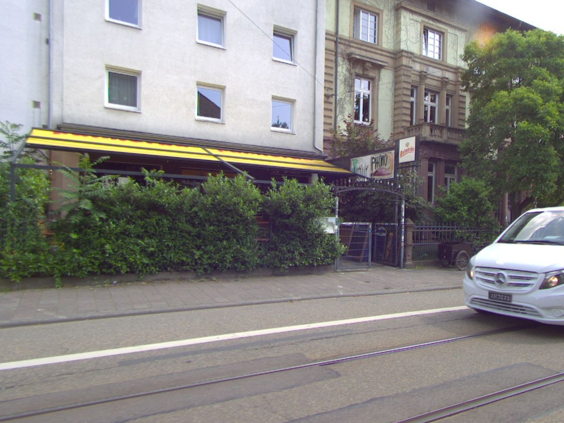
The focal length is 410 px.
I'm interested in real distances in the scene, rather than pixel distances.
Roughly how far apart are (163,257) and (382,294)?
5153 mm

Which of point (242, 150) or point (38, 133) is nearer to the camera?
point (38, 133)

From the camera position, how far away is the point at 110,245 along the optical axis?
9.37m

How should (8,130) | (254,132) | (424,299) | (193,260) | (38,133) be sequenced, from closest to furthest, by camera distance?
(424,299) < (193,260) < (38,133) < (8,130) < (254,132)

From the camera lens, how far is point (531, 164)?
567 inches

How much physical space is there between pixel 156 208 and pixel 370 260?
7.54 meters

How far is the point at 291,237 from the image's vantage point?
11.3 m

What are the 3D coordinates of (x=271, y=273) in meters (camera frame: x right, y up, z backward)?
(-0.26, -1.60, -11.18)

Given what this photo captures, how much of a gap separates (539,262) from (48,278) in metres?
9.35

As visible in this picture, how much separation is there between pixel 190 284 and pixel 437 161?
14926mm

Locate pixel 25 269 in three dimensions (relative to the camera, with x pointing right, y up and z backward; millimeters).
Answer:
(-5255, -1151, -8818)

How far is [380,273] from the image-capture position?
11.7 m

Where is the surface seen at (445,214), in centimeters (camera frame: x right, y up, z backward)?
(603, -9, -1478)

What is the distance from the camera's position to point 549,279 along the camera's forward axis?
583 centimetres

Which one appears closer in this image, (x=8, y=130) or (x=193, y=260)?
(x=193, y=260)

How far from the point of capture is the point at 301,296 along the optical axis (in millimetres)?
8705

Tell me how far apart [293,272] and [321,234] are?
1377 mm

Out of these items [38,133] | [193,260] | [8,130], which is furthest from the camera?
[8,130]

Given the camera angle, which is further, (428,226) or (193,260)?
(428,226)

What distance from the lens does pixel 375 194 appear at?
14587mm

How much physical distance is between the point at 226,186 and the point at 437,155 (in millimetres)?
13038

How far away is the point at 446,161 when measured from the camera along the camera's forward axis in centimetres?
2047

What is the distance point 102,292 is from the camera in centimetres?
840
